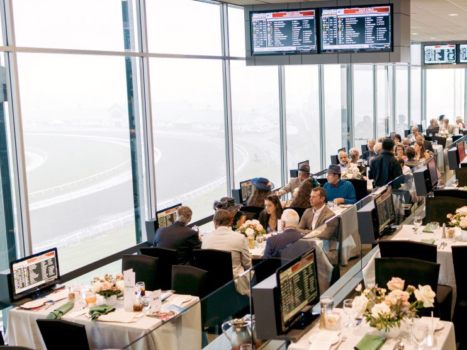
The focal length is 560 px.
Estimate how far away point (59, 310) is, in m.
4.988
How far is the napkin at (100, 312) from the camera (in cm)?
491.0
